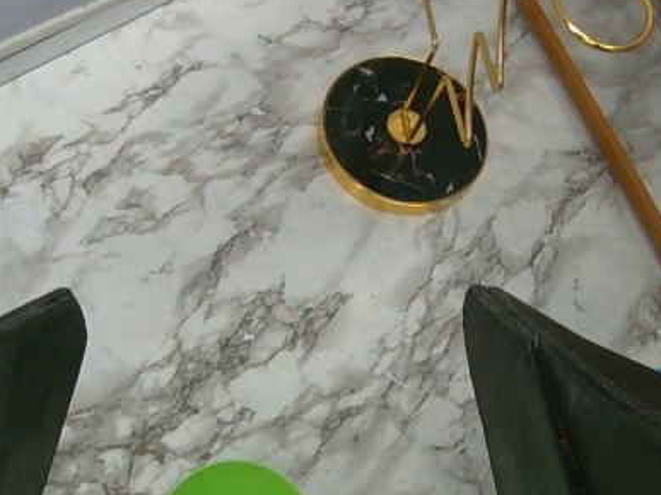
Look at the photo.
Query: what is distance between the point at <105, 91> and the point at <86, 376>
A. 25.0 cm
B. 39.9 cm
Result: A
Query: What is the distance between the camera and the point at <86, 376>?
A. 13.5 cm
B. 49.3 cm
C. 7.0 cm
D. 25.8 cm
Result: B
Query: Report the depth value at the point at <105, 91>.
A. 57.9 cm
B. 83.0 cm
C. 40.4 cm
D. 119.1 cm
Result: A
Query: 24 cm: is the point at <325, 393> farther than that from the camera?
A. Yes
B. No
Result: A
